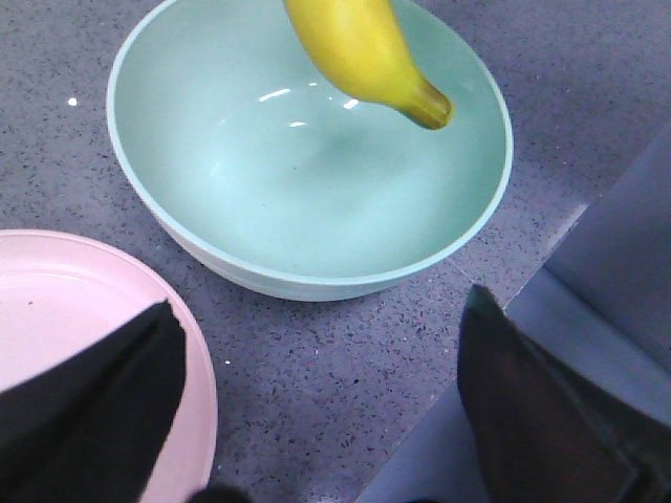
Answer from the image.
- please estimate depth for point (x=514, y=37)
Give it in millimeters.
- 459 mm
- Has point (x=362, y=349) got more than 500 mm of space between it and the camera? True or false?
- False
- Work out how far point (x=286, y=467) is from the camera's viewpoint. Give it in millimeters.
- 255 mm
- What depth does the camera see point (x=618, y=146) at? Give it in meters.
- 0.413 m
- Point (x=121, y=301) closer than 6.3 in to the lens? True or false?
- False
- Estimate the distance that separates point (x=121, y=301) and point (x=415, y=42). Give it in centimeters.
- 22.1 cm
